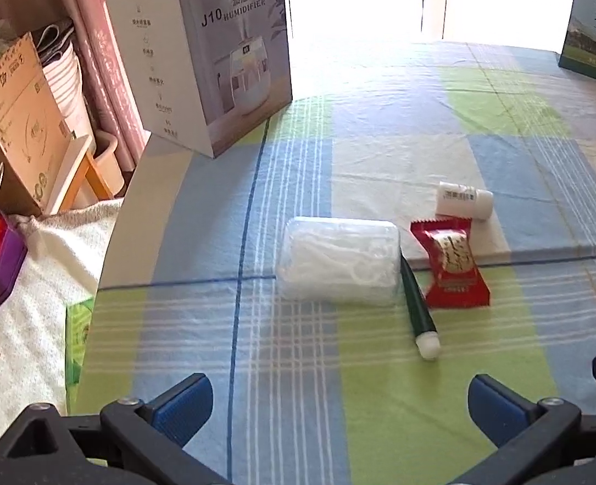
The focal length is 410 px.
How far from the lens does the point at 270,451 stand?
220 millimetres

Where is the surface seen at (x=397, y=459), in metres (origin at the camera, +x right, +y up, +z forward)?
(0.055, -0.125, 0.207)

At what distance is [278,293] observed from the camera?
296 millimetres

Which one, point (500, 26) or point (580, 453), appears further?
point (500, 26)

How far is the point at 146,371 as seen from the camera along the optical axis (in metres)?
0.263

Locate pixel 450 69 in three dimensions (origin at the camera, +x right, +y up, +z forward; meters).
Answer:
(0.205, 0.245, 0.506)

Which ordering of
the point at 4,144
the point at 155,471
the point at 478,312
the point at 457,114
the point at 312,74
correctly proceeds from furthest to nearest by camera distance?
the point at 4,144, the point at 312,74, the point at 457,114, the point at 478,312, the point at 155,471

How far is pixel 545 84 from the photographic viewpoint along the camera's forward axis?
18.91 inches

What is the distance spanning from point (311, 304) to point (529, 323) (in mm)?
160

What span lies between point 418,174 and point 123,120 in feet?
4.557

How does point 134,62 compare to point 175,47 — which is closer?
point 175,47

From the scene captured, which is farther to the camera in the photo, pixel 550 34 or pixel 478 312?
pixel 550 34

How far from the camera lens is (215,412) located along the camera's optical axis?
0.240m

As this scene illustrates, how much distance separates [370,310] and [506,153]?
0.782ft

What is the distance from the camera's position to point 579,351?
0.233m

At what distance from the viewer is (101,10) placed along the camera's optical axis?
1139 mm

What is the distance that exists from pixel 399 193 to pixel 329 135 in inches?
4.32

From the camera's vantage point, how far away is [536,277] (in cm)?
28.0

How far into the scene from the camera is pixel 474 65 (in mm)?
517

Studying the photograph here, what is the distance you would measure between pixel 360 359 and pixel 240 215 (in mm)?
164

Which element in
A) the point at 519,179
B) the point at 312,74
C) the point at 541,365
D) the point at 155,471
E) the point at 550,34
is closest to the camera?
the point at 155,471

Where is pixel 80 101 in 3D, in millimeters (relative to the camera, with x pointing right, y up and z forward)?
(-762, 498, 1224)

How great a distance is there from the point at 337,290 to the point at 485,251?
4.99 inches
